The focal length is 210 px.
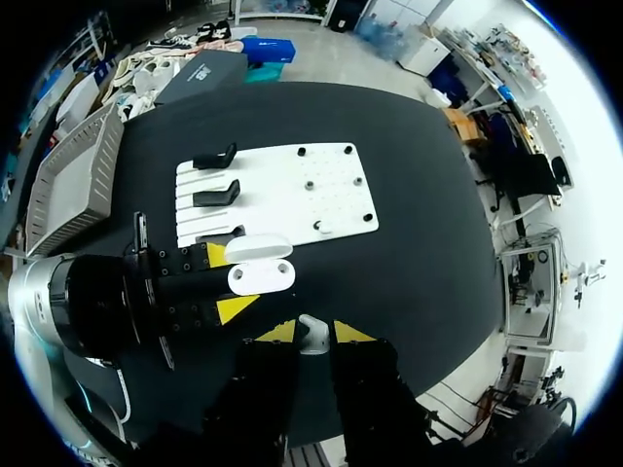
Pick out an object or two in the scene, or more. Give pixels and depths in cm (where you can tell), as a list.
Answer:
- plate (293, 190): 28.9 cm
- grey box (73, 175)
- small white earbud (310, 326)
- open case (261, 275): 14.3 cm

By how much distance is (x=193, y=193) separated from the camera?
0.254m

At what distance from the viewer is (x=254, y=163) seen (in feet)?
0.920

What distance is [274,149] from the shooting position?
291mm

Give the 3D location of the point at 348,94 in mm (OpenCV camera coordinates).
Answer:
(71, -329, 361)

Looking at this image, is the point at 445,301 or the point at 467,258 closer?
the point at 445,301

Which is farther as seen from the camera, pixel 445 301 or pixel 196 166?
pixel 445 301

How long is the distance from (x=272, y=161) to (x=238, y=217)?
0.322 ft

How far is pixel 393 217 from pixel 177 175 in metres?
0.360

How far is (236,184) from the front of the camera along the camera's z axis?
9.23 inches

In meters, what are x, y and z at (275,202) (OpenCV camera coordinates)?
(-0.056, -0.058, 0.280)

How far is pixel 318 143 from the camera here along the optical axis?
32.0 centimetres

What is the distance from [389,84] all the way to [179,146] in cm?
217.9

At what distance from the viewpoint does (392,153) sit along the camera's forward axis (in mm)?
357

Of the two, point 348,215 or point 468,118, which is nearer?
point 348,215

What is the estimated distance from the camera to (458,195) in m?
0.392

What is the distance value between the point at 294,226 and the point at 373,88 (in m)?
1.931

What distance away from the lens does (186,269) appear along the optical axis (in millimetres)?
132
